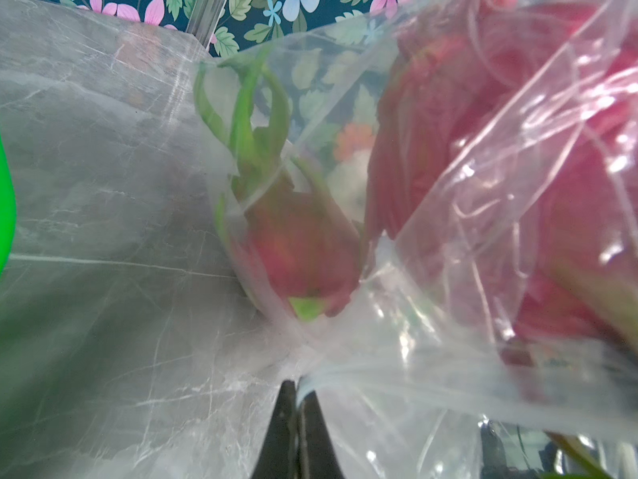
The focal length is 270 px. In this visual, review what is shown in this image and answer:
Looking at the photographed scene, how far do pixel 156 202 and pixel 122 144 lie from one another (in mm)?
69

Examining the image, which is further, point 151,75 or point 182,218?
point 151,75

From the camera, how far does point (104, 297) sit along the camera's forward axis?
6.98 inches

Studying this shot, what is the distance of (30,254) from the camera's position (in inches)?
6.37

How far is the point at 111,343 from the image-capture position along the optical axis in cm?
16.7

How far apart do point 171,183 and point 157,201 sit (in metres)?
0.030

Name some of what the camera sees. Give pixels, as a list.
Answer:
- clear zip-top bag (449,385)

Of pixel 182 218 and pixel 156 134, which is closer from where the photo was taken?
pixel 182 218

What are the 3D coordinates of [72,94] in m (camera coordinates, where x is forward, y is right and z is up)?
(0.245, -0.240, 0.133)

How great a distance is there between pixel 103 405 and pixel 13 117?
22.2cm

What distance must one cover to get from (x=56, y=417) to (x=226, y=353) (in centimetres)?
10.4

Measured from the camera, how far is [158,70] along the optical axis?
0.356 m

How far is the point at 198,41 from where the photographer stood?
481 mm

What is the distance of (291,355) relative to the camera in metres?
0.256

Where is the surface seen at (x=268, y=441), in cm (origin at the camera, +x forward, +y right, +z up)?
(6.6, -1.3, -4.7)

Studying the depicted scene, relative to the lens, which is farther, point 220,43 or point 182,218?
point 220,43

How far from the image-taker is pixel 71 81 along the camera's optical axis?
0.252 m

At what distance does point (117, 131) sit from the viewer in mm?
256
